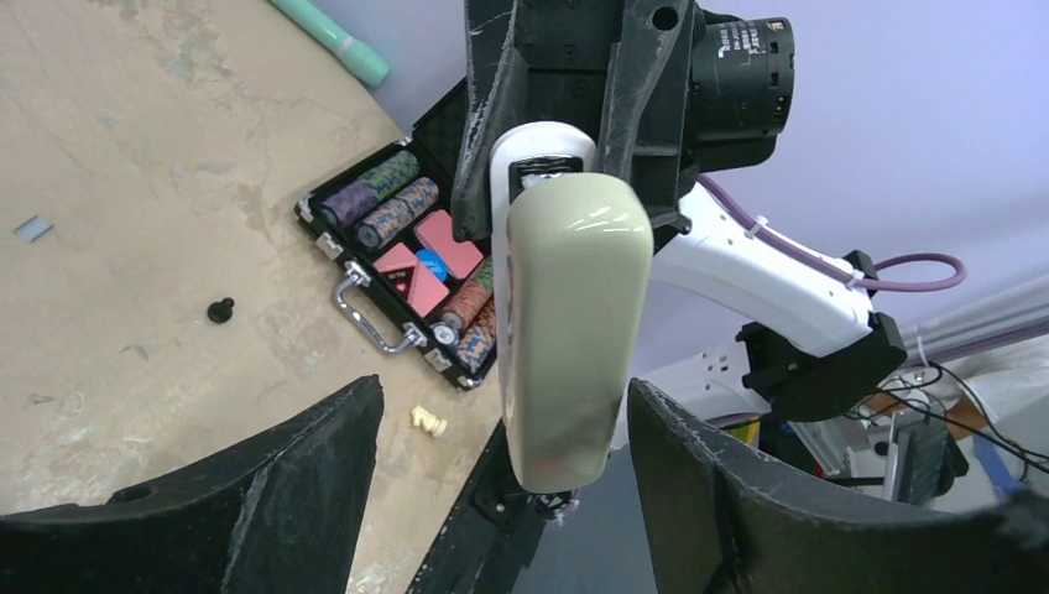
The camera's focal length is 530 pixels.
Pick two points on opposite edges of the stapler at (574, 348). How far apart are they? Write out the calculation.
Real span ≈ 9.9 cm
Edge pixels: (569, 124), (578, 484)
Span in pixels = √((578 - 569)² + (484 - 124)²) = 360 px
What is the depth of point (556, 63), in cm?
18.8
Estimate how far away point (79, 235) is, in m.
0.452
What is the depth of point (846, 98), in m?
0.618
